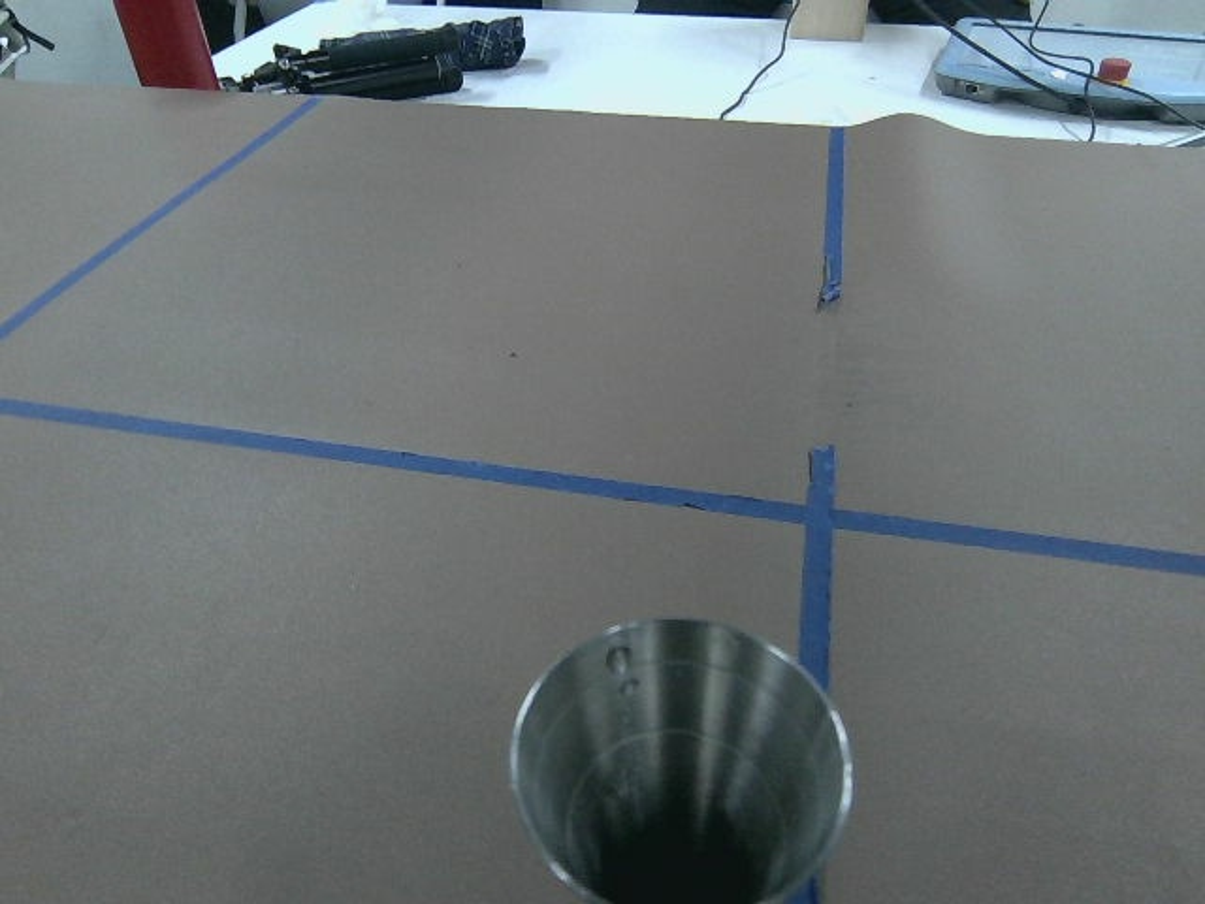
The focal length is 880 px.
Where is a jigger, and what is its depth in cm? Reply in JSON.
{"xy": [684, 771], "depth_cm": 15.7}
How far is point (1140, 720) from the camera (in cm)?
25.8
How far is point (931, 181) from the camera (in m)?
0.55
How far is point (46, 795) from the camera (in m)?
0.25
